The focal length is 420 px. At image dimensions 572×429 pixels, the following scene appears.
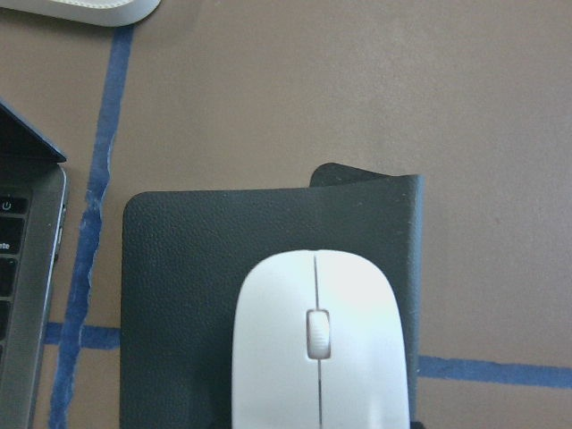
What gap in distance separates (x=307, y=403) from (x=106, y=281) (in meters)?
0.11

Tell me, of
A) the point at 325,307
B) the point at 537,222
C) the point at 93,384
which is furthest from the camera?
the point at 537,222

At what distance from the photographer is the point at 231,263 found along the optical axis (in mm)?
198

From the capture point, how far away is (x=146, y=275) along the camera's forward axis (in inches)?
7.63

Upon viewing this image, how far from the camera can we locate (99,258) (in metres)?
0.19

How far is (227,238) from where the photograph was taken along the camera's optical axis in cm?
20.0

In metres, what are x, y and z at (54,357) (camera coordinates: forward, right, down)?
(0.185, -0.103, 0.063)

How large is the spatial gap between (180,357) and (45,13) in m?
0.18

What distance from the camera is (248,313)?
0.14 metres

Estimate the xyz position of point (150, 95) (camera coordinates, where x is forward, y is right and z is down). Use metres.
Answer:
(0.211, -0.069, -0.062)

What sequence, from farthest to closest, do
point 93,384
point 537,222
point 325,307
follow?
point 537,222, point 93,384, point 325,307

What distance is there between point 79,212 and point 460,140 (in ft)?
0.64

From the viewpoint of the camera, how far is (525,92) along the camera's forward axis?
22.7 centimetres

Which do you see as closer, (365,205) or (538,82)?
(365,205)

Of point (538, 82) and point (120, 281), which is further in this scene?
point (538, 82)

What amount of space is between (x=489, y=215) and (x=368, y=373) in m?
0.12

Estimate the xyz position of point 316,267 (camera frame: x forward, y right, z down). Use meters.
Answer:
(0.145, 0.011, 0.018)

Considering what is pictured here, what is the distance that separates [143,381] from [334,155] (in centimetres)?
14.0

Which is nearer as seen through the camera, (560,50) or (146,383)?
(146,383)

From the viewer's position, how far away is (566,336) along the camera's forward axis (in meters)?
0.20

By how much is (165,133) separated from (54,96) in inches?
2.32

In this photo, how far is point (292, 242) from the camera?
201mm

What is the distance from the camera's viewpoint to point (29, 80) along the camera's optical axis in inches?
8.19
